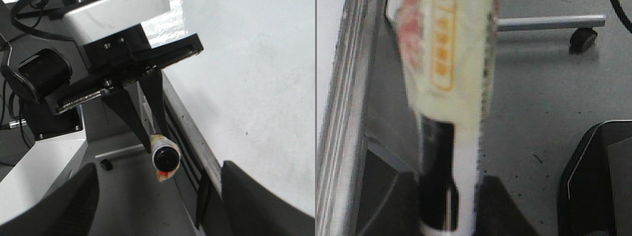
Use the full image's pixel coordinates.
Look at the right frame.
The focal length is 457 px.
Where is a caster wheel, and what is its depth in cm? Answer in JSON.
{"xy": [579, 41], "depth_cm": 110.6}
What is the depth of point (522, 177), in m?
1.016
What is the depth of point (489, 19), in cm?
8.7
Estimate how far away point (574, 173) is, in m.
0.916
